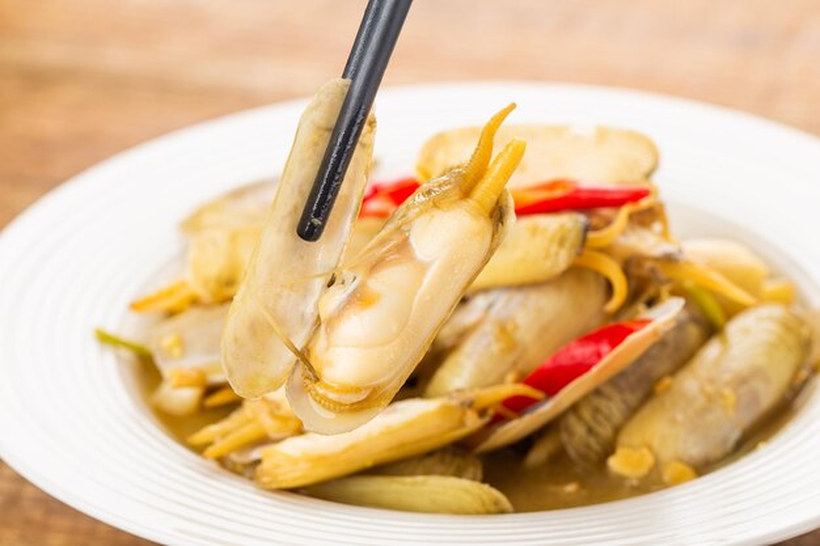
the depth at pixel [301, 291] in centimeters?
27.7cm
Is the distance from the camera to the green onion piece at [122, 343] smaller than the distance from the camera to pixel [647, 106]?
yes
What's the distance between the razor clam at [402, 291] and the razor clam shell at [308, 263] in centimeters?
1.4cm
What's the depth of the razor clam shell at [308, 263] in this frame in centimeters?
27.6cm
